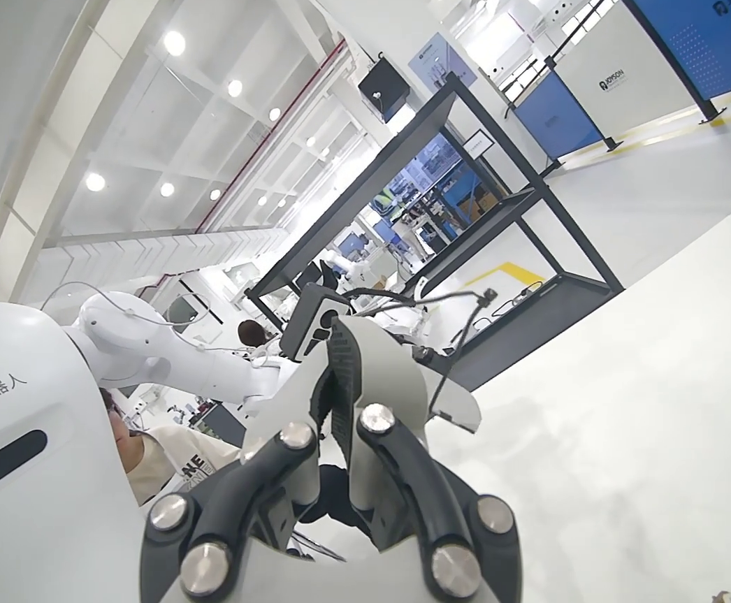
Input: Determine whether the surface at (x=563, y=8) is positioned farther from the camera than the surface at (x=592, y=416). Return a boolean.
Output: true
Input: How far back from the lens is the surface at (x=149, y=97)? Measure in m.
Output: 3.14m
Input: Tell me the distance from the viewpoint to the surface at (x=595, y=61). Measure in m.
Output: 2.58m
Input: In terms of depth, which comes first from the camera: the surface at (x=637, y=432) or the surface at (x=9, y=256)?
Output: the surface at (x=637, y=432)
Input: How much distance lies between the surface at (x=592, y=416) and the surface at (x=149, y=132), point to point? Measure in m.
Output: 4.38m
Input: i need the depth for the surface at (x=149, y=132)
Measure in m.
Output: 3.44m
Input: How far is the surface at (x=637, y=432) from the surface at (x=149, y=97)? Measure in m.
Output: 4.20m
